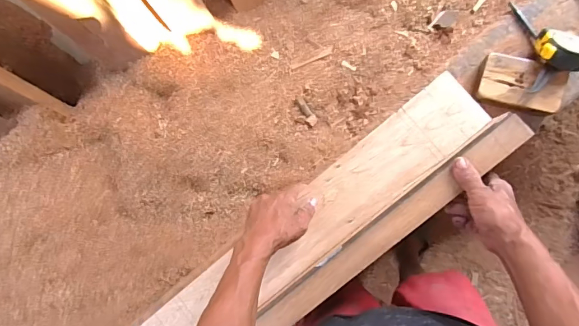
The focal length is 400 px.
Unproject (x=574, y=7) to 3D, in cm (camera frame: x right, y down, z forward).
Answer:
(45.1, -24.4, 64.7)

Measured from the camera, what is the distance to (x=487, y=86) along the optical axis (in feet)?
2.101

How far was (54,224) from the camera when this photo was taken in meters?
0.852

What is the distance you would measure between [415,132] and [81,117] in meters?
0.746

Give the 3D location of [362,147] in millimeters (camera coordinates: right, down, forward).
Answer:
(117, -24, 646)

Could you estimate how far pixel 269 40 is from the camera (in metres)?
0.986

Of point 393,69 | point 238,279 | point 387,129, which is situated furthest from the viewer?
point 393,69

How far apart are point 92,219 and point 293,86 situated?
545 millimetres

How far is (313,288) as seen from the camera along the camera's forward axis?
0.591 metres

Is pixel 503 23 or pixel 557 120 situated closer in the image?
pixel 503 23

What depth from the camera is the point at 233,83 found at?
3.101ft

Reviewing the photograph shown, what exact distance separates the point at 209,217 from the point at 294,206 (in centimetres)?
36.0

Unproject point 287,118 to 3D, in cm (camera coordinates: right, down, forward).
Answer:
(-0.4, -10.4, 94.7)

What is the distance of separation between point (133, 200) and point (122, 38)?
0.359 meters

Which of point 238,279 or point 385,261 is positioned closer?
point 238,279

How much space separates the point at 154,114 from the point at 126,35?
7.09 inches

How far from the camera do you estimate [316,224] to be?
65.0 centimetres

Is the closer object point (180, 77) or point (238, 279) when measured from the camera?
point (238, 279)

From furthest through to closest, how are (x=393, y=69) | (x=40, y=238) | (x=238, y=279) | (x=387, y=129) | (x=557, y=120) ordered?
1. (x=557, y=120)
2. (x=393, y=69)
3. (x=40, y=238)
4. (x=387, y=129)
5. (x=238, y=279)

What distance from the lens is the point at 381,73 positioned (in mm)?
975

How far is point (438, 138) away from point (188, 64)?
59.0 cm

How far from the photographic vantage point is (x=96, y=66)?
1.013 m

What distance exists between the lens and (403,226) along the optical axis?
58.1 cm
